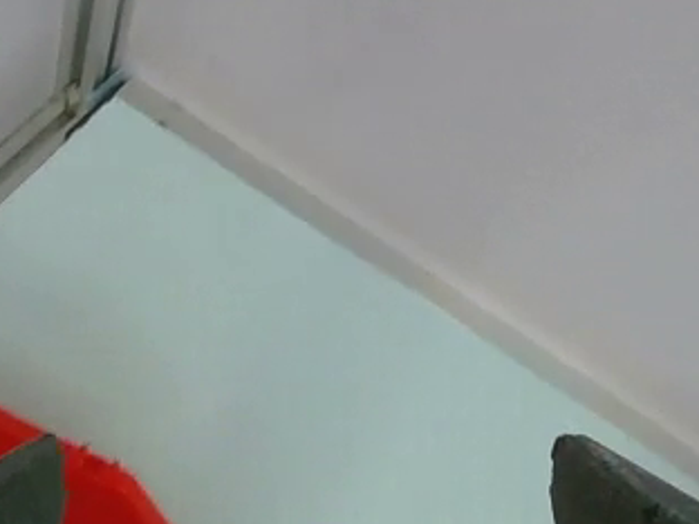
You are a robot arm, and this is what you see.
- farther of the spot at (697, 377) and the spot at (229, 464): the spot at (697, 377)
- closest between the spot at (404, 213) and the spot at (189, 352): the spot at (189, 352)
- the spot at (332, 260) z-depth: 21.5 in
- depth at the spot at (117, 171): 20.6 in
